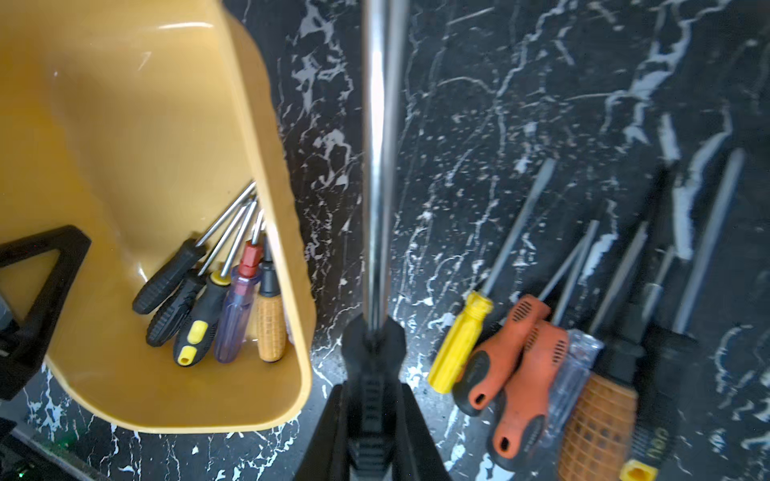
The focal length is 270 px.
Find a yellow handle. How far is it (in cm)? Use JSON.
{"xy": [461, 339], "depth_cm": 18.0}
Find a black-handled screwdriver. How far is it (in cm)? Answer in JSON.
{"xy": [196, 333], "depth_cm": 20.5}
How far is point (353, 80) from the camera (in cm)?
20.2
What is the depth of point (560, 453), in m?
0.160
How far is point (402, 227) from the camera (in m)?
0.201
